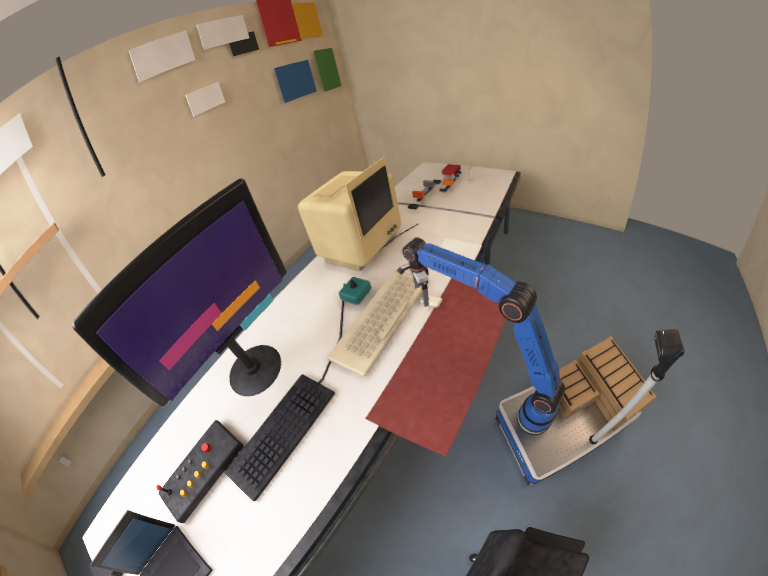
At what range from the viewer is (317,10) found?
2511mm

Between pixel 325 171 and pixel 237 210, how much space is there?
8.682 feet

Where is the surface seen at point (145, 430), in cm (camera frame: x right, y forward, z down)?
(-231.4, 205.5, 138.2)

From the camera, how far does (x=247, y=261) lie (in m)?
1.293

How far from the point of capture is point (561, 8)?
160.5 centimetres

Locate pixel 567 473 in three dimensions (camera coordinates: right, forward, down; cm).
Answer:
(112.5, 136.8, 113.7)

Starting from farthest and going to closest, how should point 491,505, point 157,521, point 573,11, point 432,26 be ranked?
1. point 432,26
2. point 573,11
3. point 491,505
4. point 157,521

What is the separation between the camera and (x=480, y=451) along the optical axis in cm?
163.4

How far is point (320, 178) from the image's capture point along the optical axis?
353.0 cm

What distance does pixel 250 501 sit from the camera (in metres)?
0.976

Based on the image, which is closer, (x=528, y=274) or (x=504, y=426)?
(x=504, y=426)

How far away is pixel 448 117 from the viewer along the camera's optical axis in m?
3.140

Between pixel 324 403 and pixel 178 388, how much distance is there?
67.9cm

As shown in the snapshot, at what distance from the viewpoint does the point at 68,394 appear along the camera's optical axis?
4.622 ft

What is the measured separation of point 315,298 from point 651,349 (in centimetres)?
264.7

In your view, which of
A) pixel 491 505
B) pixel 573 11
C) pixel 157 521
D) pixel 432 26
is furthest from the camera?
pixel 432 26

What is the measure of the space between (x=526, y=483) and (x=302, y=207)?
2.140 m

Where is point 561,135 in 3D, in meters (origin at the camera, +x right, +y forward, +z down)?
(1.904, 2.567, -1.636)

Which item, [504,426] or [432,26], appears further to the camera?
[432,26]

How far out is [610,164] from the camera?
2.431 meters

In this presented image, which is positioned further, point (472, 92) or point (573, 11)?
point (472, 92)

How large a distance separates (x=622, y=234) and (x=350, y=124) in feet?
12.372

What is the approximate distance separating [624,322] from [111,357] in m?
3.323
